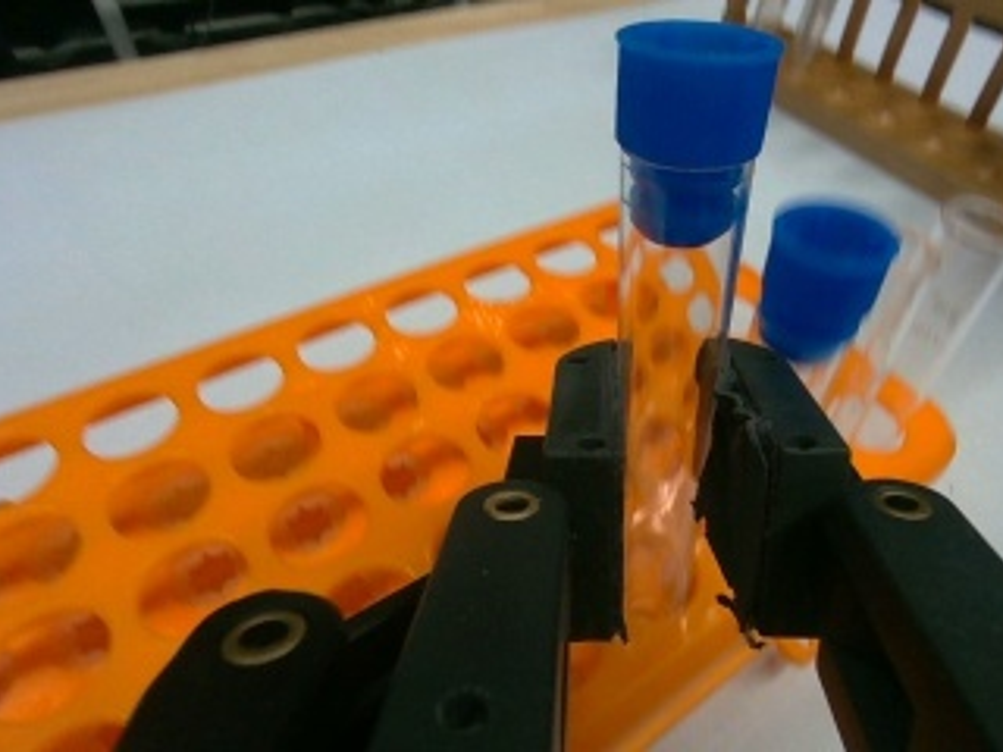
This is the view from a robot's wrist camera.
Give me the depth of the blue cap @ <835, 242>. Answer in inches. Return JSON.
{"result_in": 3.6}
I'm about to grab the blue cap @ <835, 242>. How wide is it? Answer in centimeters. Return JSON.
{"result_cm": 1.4}
